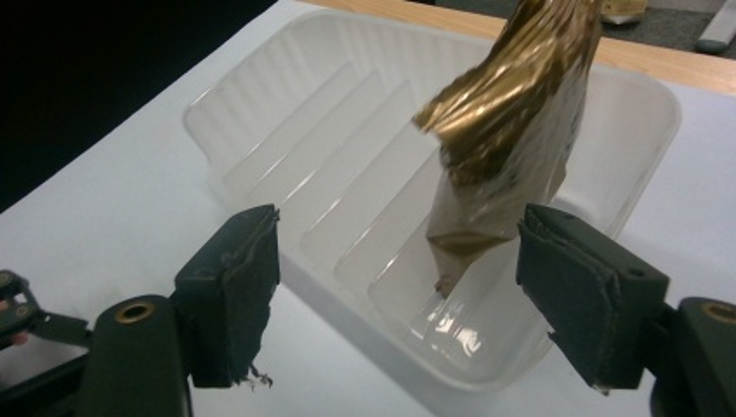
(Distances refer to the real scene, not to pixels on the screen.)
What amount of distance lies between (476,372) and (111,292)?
0.271 m

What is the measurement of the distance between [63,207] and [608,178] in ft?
1.504

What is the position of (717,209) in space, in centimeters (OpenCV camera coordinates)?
(19.2, 0.1, 20.6)

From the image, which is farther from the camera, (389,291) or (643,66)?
(643,66)

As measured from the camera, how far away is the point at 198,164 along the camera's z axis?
0.349m

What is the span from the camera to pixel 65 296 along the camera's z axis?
29.9cm

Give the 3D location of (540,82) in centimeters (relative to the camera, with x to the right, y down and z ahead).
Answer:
(3.6, -2.6, 7.7)

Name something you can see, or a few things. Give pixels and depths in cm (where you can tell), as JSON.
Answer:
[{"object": "gold packet", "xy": [507, 131], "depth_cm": 8.0}, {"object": "clear tray", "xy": [287, 96]}]

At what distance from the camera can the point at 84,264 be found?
315 millimetres

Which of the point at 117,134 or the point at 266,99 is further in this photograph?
the point at 117,134

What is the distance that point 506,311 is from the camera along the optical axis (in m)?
0.206

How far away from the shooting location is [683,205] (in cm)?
21.2

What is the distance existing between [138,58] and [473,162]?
1.767 feet

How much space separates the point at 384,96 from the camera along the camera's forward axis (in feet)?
0.861

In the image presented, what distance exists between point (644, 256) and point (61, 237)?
452mm

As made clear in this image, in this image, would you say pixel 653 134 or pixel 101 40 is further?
pixel 101 40

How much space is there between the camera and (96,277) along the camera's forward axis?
303mm

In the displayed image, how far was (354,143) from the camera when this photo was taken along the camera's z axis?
24.5cm
